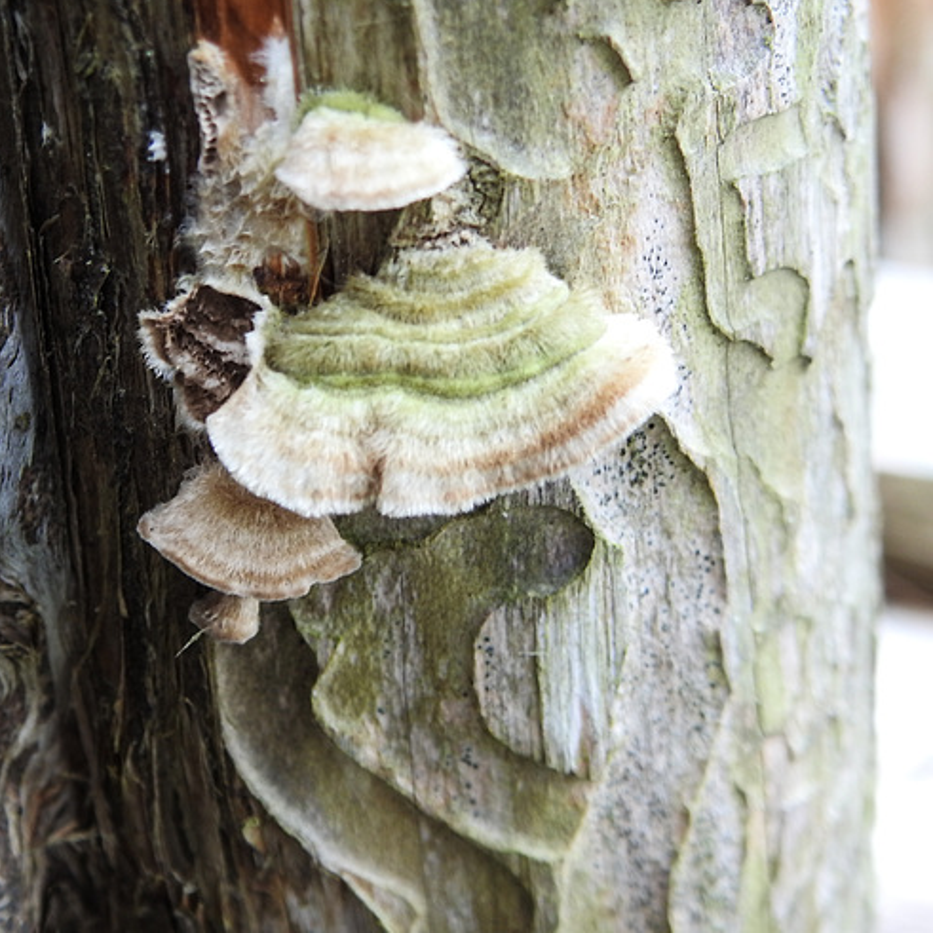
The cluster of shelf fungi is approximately 5.4 centimetres in width.
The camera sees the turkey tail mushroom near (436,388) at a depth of 16.1 centimetres.
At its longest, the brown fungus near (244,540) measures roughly 2.3 centimetres.
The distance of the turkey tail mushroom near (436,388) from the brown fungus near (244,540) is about 2.7 centimetres.
